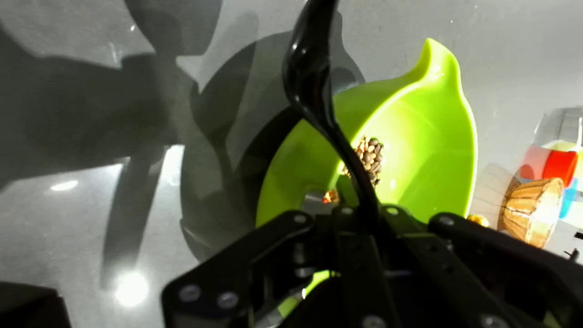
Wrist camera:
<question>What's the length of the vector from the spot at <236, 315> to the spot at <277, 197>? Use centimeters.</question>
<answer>Around 9.6 cm.</answer>
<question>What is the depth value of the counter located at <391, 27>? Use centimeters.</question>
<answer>Around 29.0 cm.</answer>
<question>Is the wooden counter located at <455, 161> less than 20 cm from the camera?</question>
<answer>Wooden counter not found.</answer>
